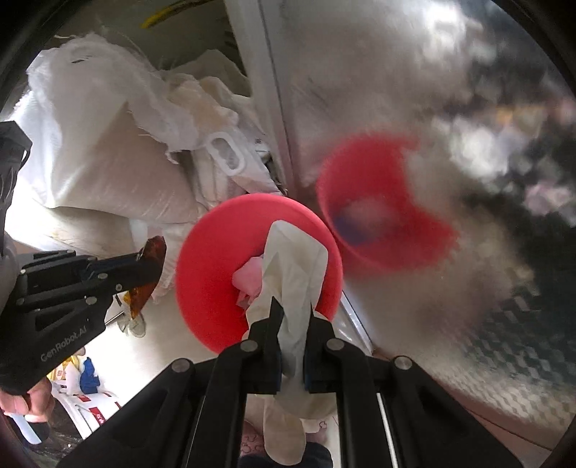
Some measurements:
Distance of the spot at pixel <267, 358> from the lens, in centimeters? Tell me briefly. From the lens, the spot at pixel <267, 358> is about 7.5 cm away.
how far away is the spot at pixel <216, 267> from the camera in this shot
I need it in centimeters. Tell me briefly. Seen from the camera, the spot at pixel <216, 267> lies at a depth of 34.0 cm.
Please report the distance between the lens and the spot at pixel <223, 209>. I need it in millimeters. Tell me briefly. The spot at pixel <223, 209> lies at roughly 274 mm from the camera.
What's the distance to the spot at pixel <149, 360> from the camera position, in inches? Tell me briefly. The estimated depth of the spot at pixel <149, 360> from the camera is 17.7 in.
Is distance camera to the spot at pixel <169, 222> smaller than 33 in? Yes
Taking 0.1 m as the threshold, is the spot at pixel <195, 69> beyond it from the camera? Yes
